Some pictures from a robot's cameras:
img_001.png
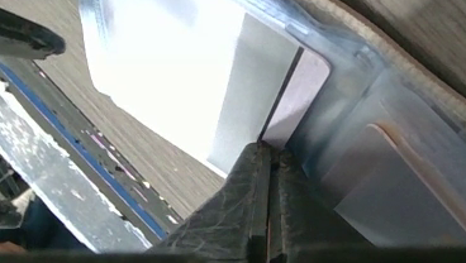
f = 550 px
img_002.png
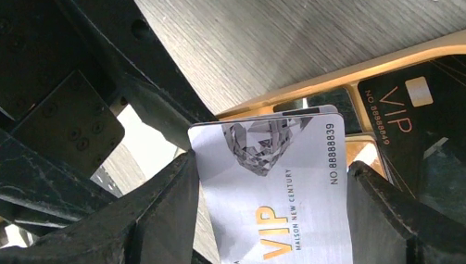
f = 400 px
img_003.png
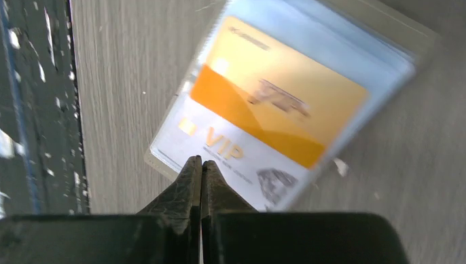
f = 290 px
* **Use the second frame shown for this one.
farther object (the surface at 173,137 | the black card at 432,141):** surface at 173,137
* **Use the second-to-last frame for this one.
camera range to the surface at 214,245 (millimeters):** 356
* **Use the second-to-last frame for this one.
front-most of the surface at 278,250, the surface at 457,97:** surface at 457,97
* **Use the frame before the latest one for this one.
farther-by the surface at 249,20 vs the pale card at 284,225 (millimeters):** 61
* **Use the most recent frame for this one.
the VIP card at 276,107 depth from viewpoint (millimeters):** 170
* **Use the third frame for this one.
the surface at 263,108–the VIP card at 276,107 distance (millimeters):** 8
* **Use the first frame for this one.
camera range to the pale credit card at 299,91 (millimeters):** 114
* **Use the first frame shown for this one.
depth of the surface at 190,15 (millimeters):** 117
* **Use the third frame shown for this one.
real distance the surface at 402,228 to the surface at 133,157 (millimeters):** 185
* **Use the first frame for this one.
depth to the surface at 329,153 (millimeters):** 121
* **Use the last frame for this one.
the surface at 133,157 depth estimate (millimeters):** 220
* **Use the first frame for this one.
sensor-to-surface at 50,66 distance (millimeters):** 282
